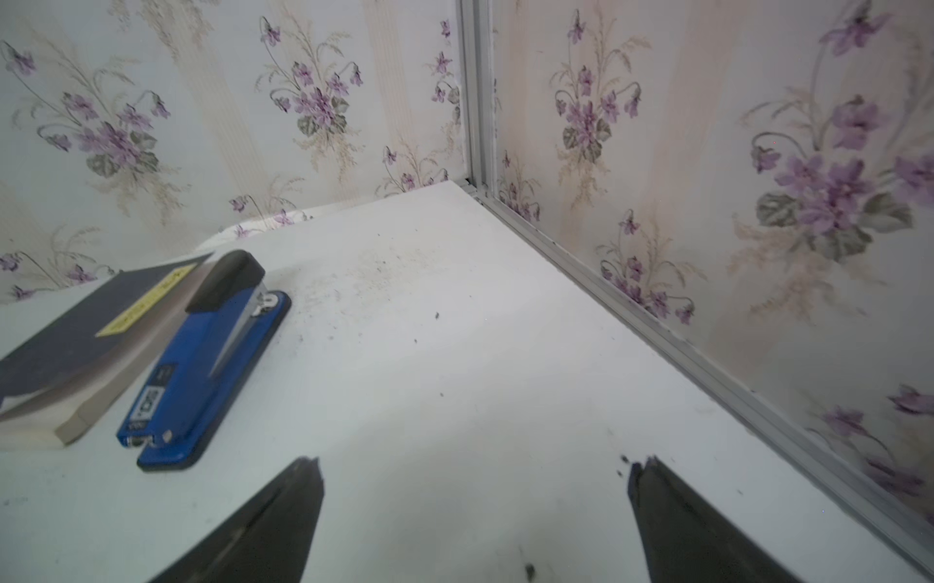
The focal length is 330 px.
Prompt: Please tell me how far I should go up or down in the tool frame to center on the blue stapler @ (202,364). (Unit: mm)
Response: down: 61 millimeters

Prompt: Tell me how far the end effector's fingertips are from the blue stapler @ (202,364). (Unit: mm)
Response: 234 millimeters

